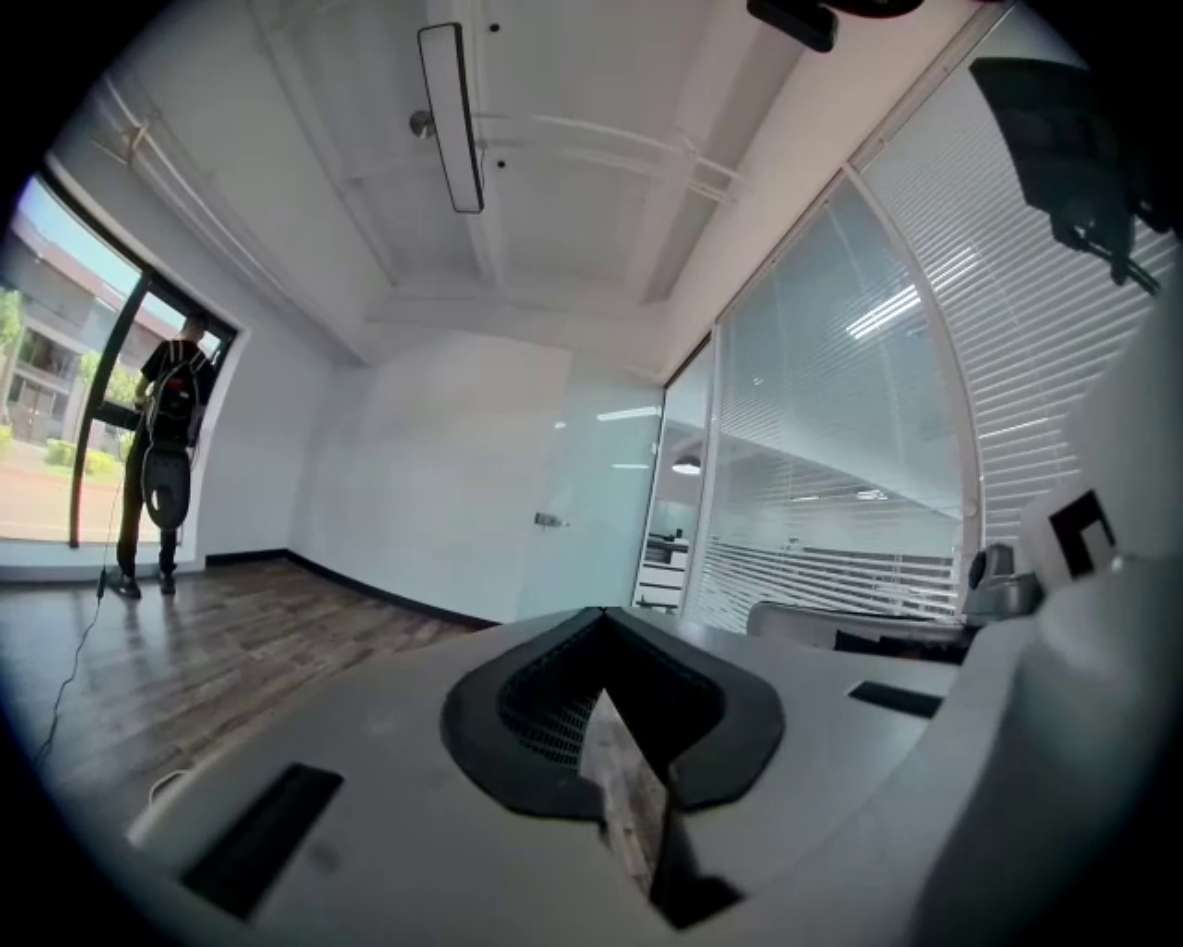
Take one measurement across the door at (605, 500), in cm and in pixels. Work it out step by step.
Real size ≈ 80.9 cm
Edges: (544, 487), (646, 509)
Apparent size = √((646 − 544)² + (509 − 487)²) = 104 px
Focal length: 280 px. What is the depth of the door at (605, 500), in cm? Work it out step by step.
Depth = focal length × real size ÷ apparent size = 280 × 80.9 ÷ 104 = 217.8 cm
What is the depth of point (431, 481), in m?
2.099
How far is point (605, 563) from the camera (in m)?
2.063
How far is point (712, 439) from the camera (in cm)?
137.7
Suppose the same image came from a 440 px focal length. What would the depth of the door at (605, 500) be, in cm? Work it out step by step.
Depth = focal length × real size ÷ apparent size = 440 × 80.9 ÷ 104 = 342.3 cm
